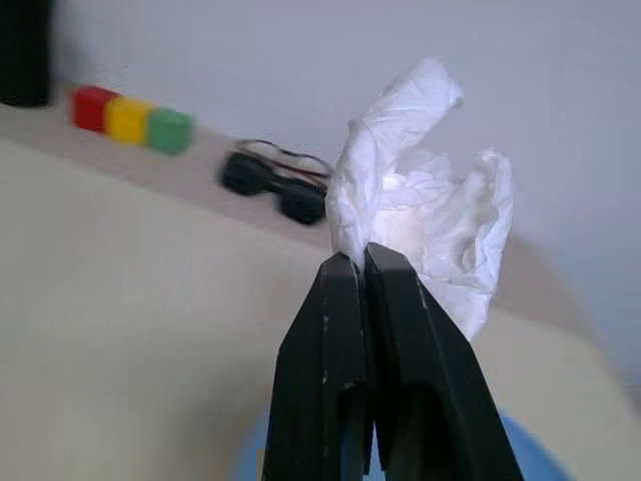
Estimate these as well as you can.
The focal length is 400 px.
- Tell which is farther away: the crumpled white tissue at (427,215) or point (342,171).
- The crumpled white tissue at (427,215) is further.
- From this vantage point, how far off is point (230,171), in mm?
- Depth: 457mm.
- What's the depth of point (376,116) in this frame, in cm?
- Close to 11.3cm.
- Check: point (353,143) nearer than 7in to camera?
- yes
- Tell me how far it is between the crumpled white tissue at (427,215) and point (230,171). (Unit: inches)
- approx 14.0in
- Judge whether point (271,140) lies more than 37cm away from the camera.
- yes
